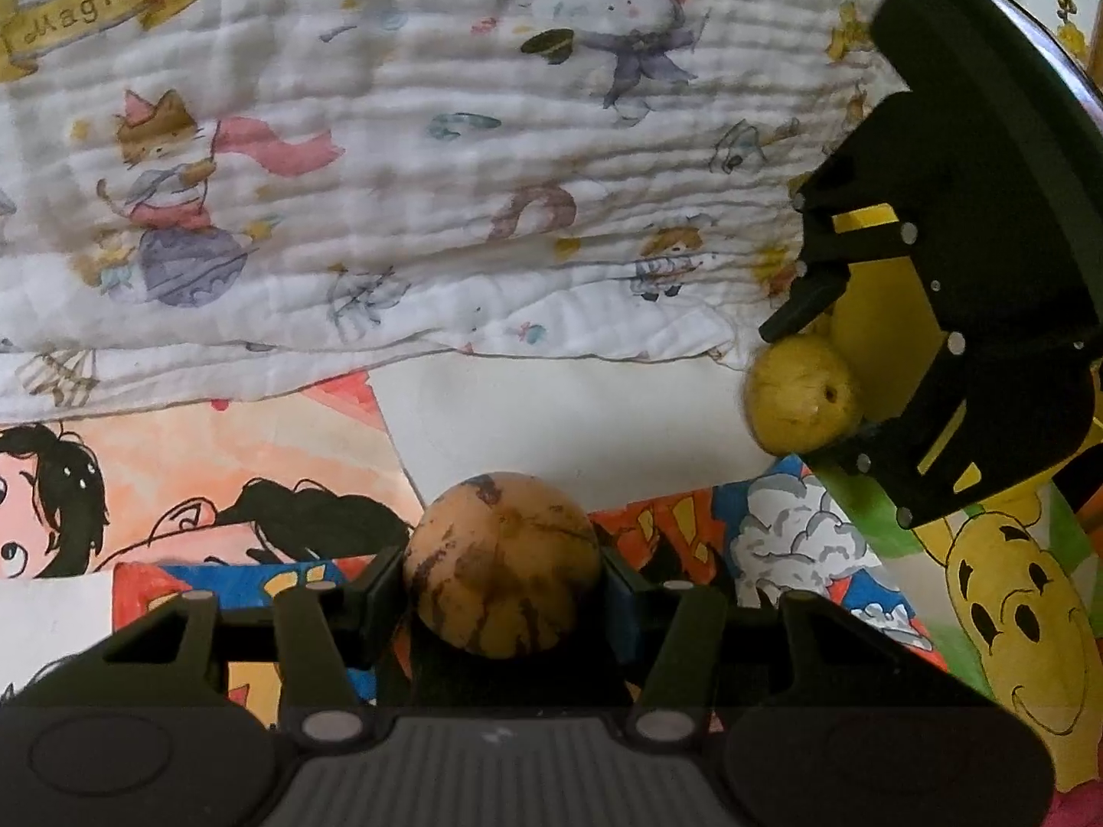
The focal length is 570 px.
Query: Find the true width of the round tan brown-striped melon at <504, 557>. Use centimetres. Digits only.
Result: 4.5
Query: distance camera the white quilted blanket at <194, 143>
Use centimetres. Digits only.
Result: 14.1
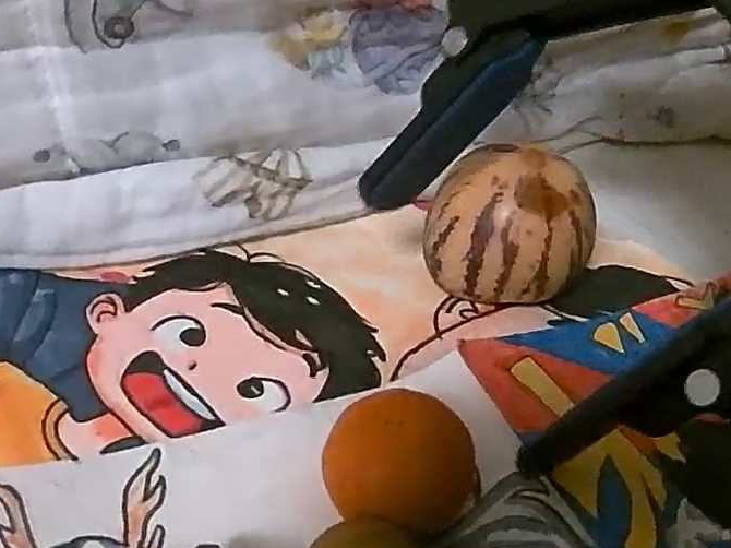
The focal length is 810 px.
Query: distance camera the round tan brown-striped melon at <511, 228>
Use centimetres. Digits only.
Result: 22.0
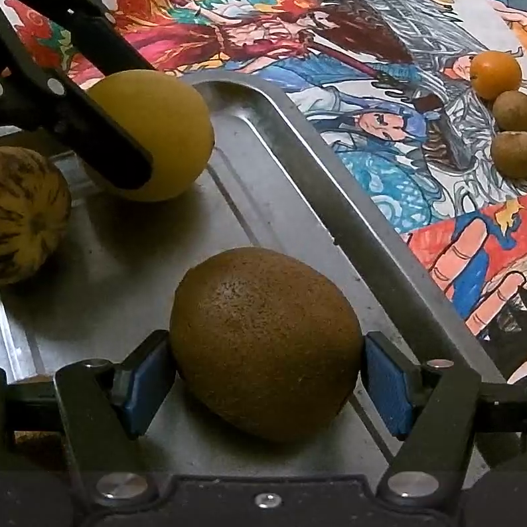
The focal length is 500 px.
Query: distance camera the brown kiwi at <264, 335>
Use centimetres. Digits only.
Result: 12.7
